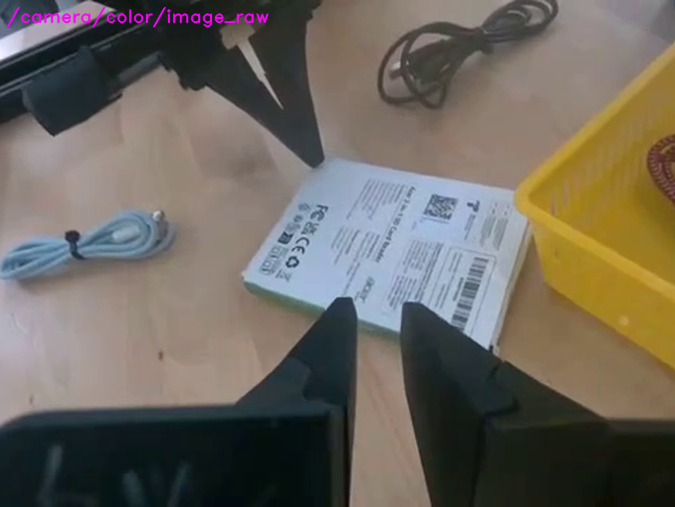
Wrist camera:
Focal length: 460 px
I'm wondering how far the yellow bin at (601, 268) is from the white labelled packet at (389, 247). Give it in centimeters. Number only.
9.2
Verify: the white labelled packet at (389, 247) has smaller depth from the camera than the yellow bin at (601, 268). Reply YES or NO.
NO
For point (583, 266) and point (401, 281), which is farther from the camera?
point (401, 281)
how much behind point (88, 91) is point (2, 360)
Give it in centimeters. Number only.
6.4
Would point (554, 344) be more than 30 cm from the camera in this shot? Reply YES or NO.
NO
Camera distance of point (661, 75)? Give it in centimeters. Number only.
17.7
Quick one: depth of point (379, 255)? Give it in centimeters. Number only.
21.1
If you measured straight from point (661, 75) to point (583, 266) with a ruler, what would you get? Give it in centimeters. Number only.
9.1
